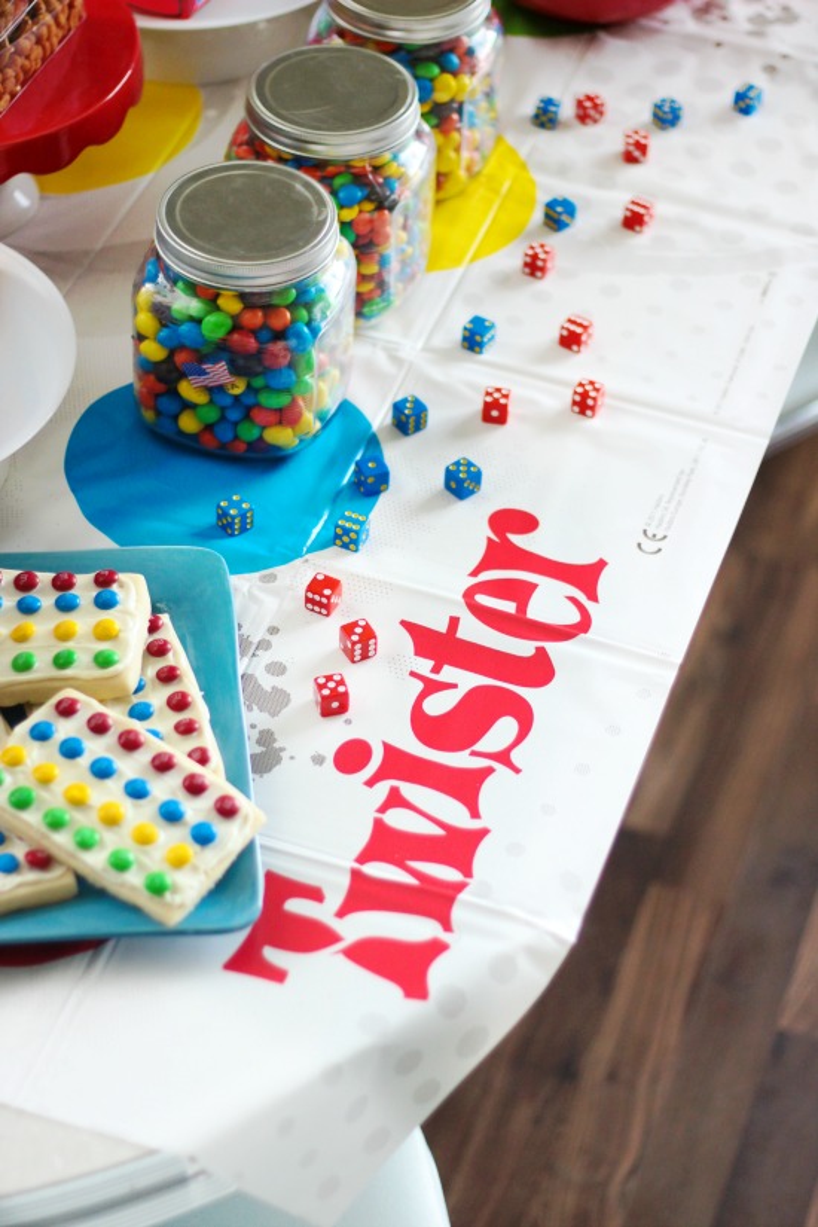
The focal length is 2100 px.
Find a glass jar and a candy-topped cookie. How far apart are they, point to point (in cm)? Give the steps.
Glass jar: at (243, 311), depth ≈ 109.3 cm
Candy-topped cookie: at (171, 698), depth ≈ 99.5 cm
Difference in the image plane ≈ 19.9 cm
Depth difference = 109.3 − 99.5 = 9.8 cm
Straight-line distance = √(difference in the image plane² + depth difference²) = √(19.9² + 9.8²) = 22.2 cm
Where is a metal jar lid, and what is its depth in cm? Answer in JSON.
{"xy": [246, 225], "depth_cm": 110.3}
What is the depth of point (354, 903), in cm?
98.1
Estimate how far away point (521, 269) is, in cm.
127.7
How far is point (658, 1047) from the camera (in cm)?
141.5
